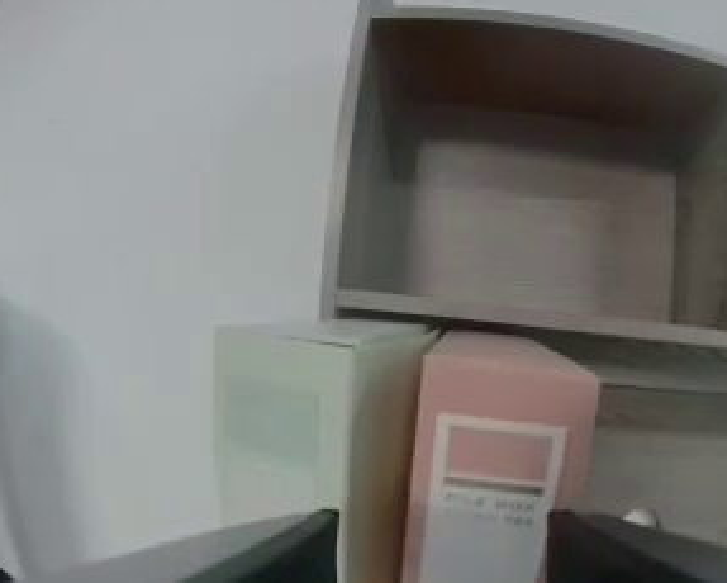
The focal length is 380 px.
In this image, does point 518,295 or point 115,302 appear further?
point 115,302

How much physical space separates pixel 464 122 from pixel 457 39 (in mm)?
109

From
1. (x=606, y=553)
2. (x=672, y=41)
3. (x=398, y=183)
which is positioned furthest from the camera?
(x=398, y=183)

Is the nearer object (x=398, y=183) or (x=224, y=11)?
(x=398, y=183)

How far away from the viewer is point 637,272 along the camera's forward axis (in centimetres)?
31.5

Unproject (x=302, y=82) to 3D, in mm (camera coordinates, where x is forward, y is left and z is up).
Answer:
(427, 76, 242)

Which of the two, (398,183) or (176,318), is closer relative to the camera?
(398,183)

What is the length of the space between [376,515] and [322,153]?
0.375 m

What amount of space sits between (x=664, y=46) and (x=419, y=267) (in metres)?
0.281

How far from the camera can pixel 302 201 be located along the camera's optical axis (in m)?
0.420

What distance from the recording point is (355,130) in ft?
0.866

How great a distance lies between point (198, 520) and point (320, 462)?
1.555 feet

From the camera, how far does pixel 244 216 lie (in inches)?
17.29

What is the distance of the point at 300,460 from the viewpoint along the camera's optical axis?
0.376 feet

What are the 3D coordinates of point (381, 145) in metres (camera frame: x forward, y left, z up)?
(0.325, -0.013, 0.126)

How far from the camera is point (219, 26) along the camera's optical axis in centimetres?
46.6

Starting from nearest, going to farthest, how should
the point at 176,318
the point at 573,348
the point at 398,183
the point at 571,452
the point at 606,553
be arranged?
the point at 606,553
the point at 571,452
the point at 573,348
the point at 398,183
the point at 176,318

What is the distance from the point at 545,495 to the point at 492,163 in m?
0.328

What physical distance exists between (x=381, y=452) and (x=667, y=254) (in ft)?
1.175

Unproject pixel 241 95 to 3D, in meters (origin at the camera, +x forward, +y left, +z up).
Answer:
(0.448, 0.152, 0.238)

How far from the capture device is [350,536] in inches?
4.45

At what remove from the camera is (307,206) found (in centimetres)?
41.9

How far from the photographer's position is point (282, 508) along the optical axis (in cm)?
11.8
